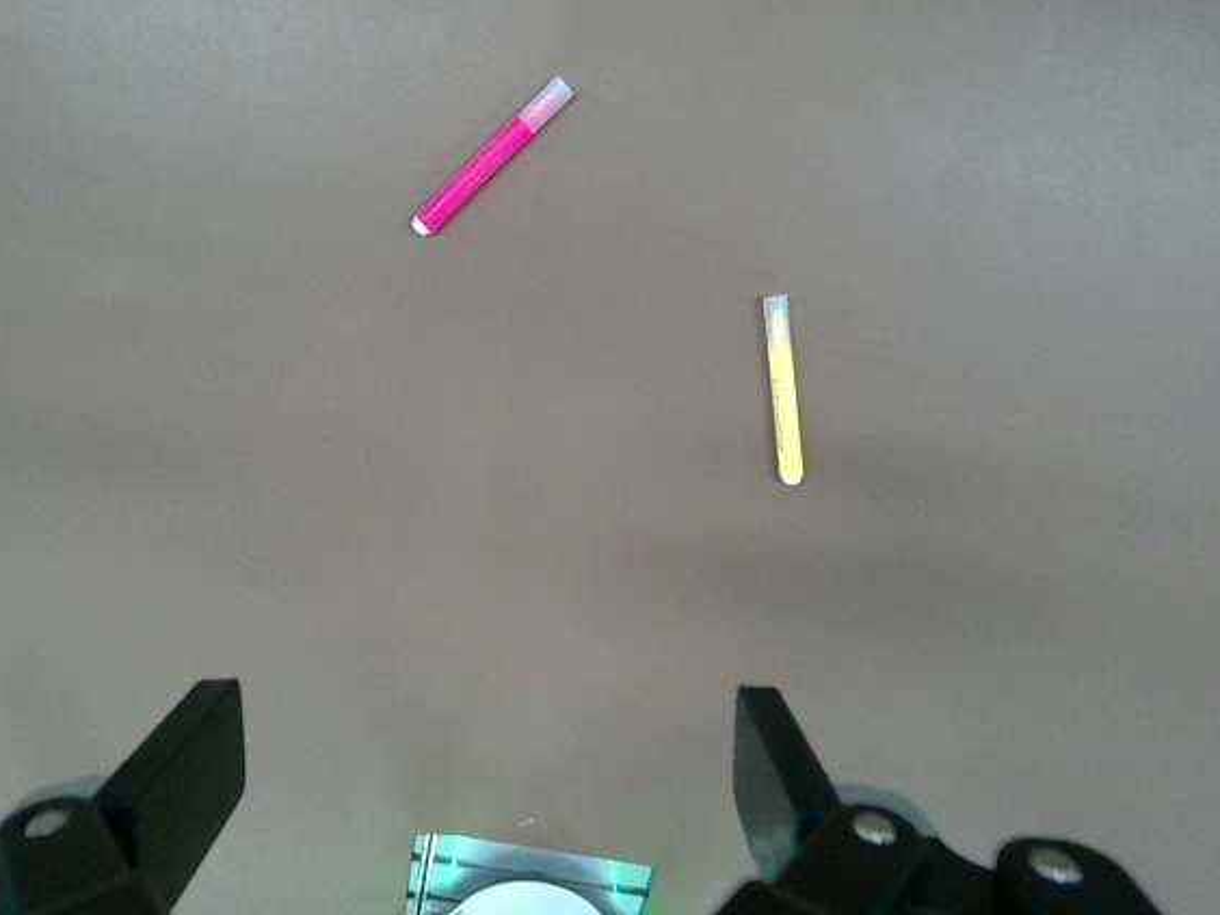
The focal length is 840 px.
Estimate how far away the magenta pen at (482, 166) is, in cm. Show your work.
True size ≈ 13.3 cm
Opposite edges: (417, 230), (565, 85)
Apparent size = sqrt((565 - 417)^2 + (230 - 85)^2) = 207 px
Distance = focal length * true size / apparent size = 840 * 13.3 / 207 = 54.0 cm
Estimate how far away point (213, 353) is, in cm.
58.1
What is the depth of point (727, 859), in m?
0.668
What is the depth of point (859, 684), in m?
0.629
